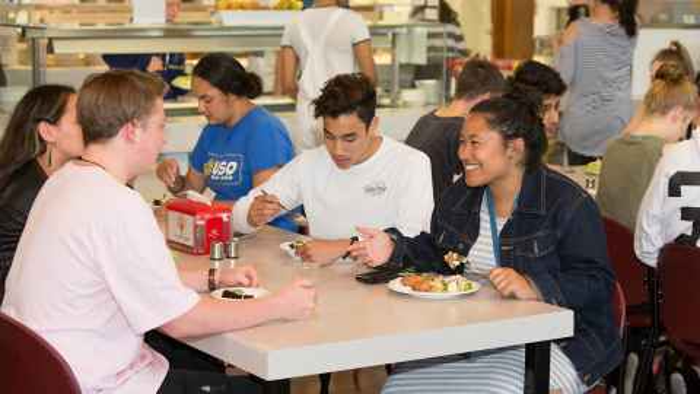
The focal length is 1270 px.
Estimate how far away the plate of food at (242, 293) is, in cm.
289.8
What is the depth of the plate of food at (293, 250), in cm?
342.2
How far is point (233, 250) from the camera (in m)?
3.408
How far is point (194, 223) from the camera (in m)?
3.533
